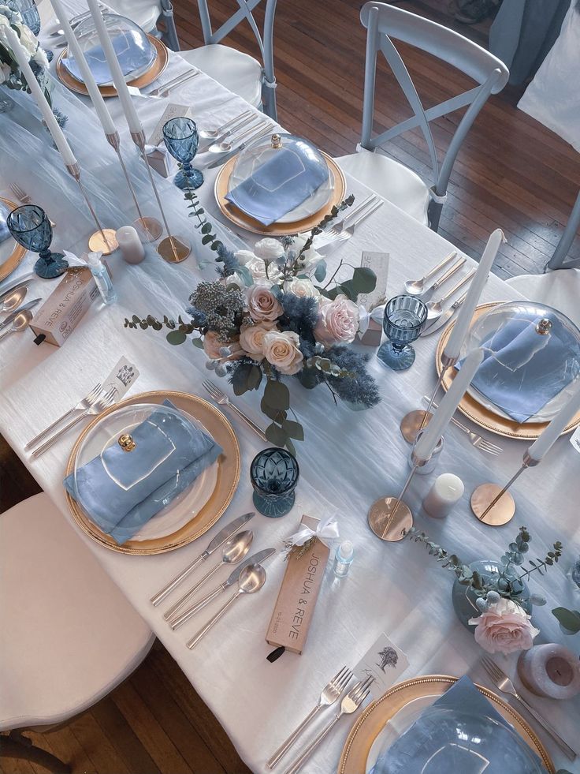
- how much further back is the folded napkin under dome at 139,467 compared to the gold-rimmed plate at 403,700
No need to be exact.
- 0.2 m
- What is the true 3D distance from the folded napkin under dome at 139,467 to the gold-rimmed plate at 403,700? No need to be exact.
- 0.6 m
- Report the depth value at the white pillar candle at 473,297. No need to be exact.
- 1.3 m
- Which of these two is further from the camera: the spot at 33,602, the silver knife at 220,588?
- the spot at 33,602
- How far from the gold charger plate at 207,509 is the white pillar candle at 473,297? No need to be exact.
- 0.6 m
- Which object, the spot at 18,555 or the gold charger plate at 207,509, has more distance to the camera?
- the spot at 18,555
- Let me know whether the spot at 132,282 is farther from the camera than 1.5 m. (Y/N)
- Y
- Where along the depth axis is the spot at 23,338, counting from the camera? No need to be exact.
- 1.8 m
